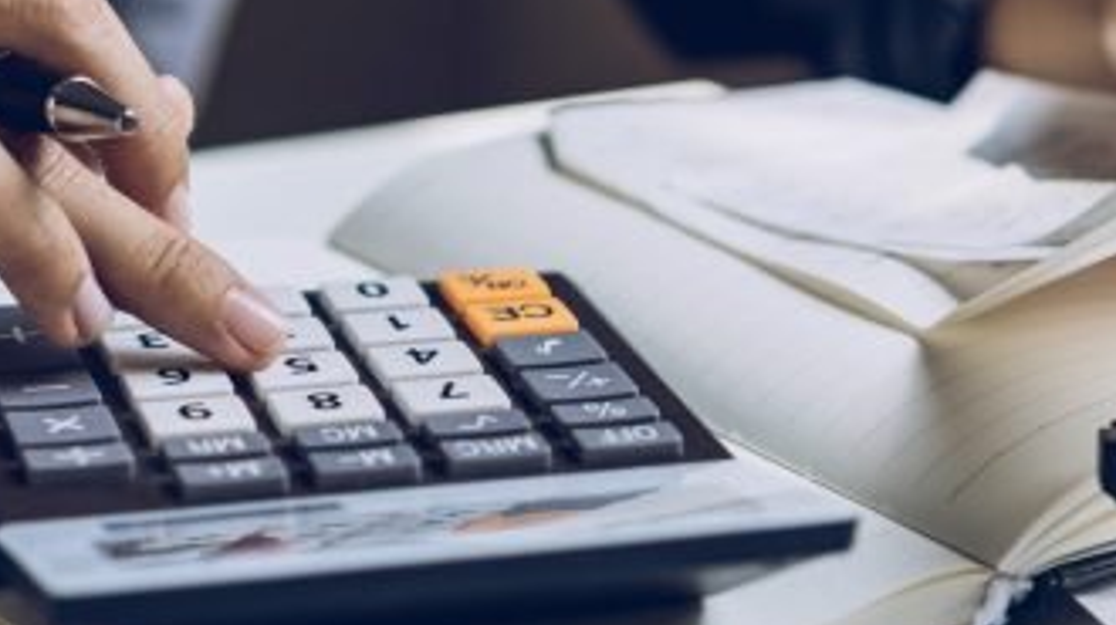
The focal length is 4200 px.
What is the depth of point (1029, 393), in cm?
64.7
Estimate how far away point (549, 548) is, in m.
0.569
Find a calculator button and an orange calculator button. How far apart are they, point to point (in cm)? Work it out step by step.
Calculator button: at (424, 359), depth ≈ 64.0 cm
Orange calculator button: at (519, 319), depth ≈ 65.9 cm
Difference across the image ≈ 1.5 cm
Depth difference = 65.9 − 64.0 = 1.9 cm
Straight-line distance = √(difference across the image² + depth difference²) = √(1.5² + 1.9²) = 2.4 cm
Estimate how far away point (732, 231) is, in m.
0.720
